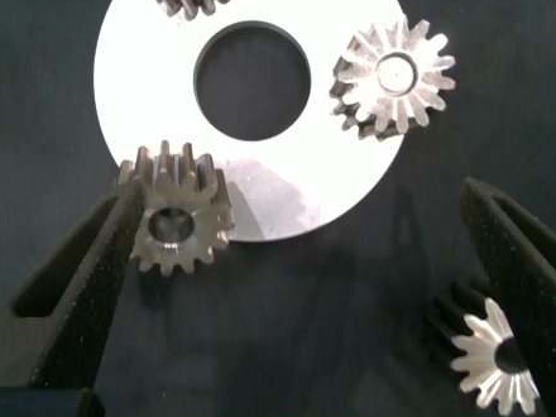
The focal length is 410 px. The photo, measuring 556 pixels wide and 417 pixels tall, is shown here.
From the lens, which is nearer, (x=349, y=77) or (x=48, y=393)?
(x=48, y=393)

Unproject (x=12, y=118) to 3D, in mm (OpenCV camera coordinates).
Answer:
(-122, -42, 183)

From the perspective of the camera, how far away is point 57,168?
0.608ft

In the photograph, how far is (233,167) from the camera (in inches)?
7.12

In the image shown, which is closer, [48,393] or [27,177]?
[48,393]

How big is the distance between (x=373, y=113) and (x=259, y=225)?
0.226 ft

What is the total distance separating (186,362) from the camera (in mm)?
194

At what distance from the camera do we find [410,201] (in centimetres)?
18.7

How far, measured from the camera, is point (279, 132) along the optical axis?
0.602 ft

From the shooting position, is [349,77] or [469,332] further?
[469,332]

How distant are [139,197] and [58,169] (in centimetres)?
9.0

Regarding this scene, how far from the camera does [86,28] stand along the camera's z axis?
7.07 inches

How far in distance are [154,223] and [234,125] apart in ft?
0.21

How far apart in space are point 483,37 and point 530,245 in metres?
0.12

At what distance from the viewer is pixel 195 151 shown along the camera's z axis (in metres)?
0.18

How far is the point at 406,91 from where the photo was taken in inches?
5.93

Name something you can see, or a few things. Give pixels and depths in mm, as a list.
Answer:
- smaller gear [180,223]: 145 mm
- larger gear [492,354]: 165 mm
- fluted silver gear [394,76]: 149 mm
- white disc [144,121]: 178 mm

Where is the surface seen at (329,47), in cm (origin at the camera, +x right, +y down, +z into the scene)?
(2.1, -6.8, 17.4)
